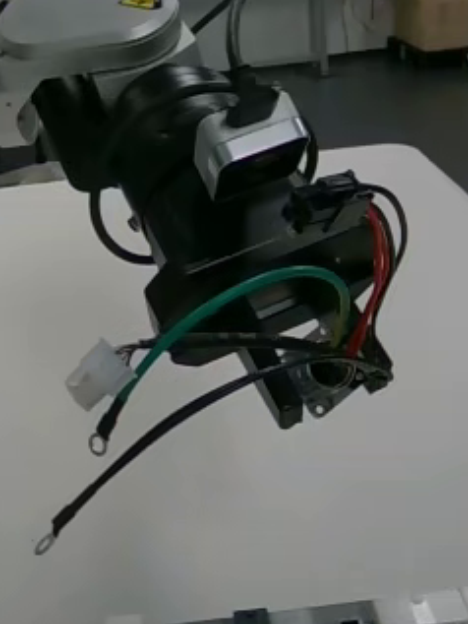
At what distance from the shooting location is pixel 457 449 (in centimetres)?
58.2

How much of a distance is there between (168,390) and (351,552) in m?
0.23

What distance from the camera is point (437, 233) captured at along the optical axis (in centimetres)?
92.5

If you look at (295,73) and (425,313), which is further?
(295,73)

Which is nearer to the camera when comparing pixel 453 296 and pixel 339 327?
pixel 339 327

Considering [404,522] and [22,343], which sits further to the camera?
[22,343]

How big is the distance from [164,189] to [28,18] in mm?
142

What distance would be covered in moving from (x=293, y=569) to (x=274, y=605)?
3.0cm

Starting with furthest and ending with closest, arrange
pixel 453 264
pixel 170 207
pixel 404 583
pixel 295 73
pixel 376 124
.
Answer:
pixel 295 73 → pixel 376 124 → pixel 453 264 → pixel 404 583 → pixel 170 207

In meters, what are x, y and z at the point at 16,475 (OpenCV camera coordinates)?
(-0.166, 0.124, 0.591)

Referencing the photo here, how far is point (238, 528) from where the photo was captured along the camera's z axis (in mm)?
527

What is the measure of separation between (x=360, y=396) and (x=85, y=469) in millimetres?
230

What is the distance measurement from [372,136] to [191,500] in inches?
130.01

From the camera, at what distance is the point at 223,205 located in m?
0.35

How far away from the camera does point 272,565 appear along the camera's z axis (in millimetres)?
496

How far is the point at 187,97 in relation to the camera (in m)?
0.38

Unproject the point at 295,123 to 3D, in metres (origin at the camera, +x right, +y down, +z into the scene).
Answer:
(0.025, -0.076, 0.308)

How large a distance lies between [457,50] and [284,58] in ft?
3.64

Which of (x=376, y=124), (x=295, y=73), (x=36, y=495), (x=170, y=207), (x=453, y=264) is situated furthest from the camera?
(x=295, y=73)

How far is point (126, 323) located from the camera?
2.597 feet

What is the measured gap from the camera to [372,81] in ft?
15.12

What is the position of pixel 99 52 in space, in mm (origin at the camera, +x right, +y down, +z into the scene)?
(-71, -137, 396)

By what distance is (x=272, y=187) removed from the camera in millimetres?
346
